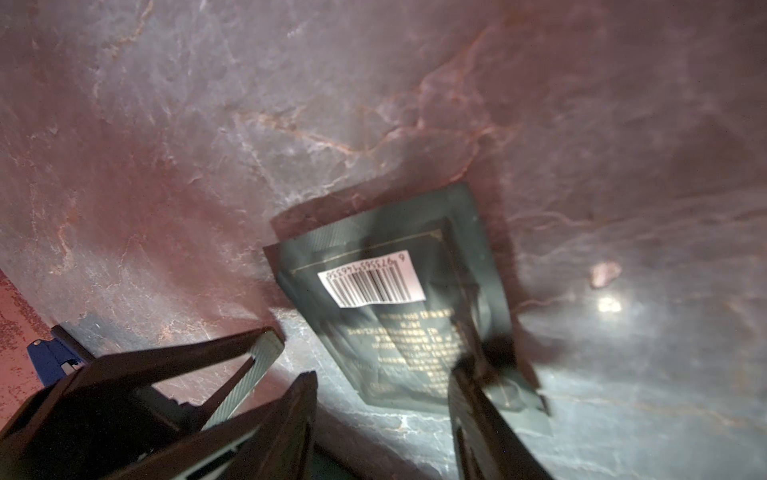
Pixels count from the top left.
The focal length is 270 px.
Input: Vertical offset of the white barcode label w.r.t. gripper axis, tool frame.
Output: Up by 1.4in.
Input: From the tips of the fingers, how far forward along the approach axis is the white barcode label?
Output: 0.5in.
